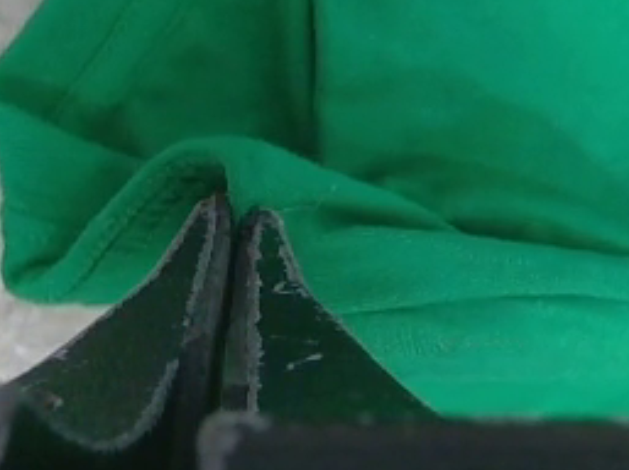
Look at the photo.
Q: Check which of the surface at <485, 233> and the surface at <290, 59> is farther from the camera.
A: The surface at <485, 233>.
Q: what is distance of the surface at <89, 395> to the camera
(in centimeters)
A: ~8 cm.
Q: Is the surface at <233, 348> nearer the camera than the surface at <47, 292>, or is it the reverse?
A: The surface at <233, 348>.
